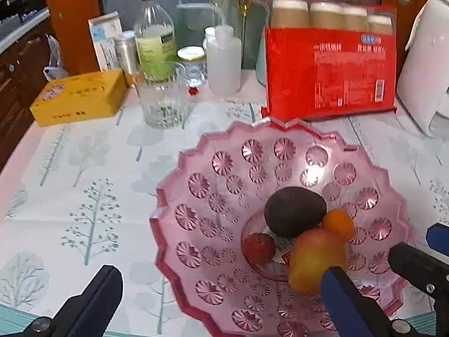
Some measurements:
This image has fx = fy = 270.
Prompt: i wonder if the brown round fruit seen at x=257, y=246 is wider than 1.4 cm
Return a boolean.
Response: True

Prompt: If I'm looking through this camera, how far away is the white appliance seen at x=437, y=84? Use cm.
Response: The depth is 34.1 cm.

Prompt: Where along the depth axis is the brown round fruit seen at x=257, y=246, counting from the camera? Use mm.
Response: That's 276 mm.

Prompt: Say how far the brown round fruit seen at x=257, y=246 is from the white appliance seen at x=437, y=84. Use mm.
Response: ~453 mm

